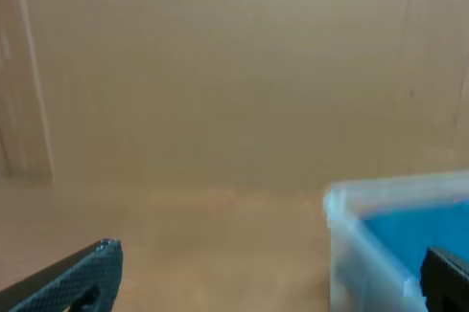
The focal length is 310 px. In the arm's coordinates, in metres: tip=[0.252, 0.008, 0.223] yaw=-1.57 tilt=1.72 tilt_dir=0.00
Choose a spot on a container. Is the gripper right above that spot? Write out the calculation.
Container: at (375, 282)
Spot straight below the gripper: below the image
Error right in the image ≈ 0.099 m
Error up in the image ≈ 0.138 m
Image right, in the arm's axes = (cos(yaw), sin(yaw)) = (cos(-1.57), sin(-1.57)) = (0.001, -1.000)
Image up, in the arm's axes = (-sin(yaw), cos(yaw)) = (1.000, 0.001)
Move = error right × image right + error up × image up = 0.099 × (0.001, -1.000) + 0.138 × (1.000, 0.001) = (0.138, -0.099) m
Target = tip + move = (0.252, 0.008) + (0.138, -0.099) = (0.390, -0.091) m
Length of the move = √(0.138² + (-0.099)²) = 0.170 m
Lined up (within 0.02 m)? 0.170 ≥ 0.02, so no
